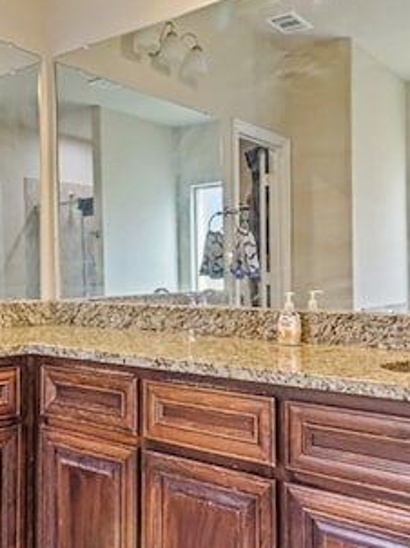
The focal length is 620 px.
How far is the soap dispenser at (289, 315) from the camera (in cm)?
202.5
